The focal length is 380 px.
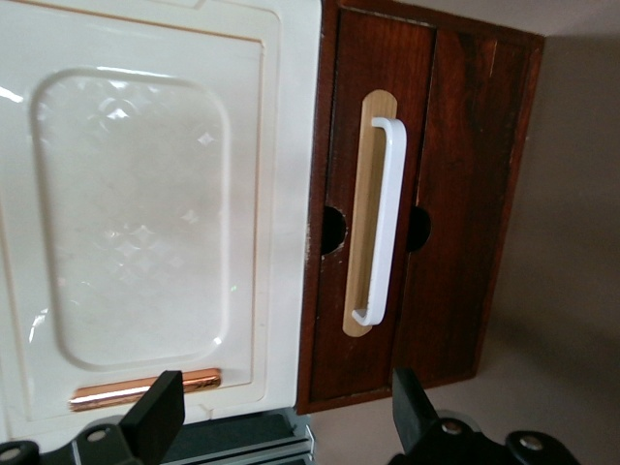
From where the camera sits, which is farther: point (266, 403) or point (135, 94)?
point (266, 403)

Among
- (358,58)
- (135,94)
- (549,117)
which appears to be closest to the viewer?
(135,94)

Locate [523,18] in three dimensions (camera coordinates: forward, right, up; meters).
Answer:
(0.335, 0.189, 0.196)

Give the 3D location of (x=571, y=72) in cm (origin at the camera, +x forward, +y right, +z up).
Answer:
(29.8, 20.6, 13.2)

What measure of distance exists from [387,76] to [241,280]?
0.194 m

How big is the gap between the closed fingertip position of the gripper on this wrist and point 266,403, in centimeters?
20.3

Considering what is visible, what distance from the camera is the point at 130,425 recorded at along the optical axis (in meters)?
0.112

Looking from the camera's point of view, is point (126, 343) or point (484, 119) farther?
point (484, 119)

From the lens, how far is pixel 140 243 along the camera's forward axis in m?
0.264

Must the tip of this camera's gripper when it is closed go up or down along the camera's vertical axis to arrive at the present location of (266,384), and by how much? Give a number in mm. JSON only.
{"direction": "down", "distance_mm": 78}

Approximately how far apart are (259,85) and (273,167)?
5.7 cm

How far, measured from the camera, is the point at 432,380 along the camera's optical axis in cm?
40.1

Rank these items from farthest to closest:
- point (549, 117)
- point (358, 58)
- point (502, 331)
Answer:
point (502, 331) > point (549, 117) > point (358, 58)

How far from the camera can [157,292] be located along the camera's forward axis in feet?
0.912

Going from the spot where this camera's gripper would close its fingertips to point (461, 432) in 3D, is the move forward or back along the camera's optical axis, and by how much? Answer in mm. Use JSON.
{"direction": "back", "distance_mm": 63}

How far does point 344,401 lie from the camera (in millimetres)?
368

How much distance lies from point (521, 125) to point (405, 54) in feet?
0.440

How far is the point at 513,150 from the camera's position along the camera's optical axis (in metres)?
0.343

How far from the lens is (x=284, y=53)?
10.14 inches

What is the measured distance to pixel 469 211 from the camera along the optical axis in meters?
0.347

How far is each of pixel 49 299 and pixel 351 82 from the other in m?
0.261

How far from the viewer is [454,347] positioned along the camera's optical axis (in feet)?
1.295

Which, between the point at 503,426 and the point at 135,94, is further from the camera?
the point at 503,426

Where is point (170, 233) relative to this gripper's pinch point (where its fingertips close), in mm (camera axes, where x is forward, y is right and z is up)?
(105, -90, 55)

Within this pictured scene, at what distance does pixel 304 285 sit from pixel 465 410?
10.51 inches

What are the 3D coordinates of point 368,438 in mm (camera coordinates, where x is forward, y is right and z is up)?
(529, 79, -284)

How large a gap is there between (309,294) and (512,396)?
229mm
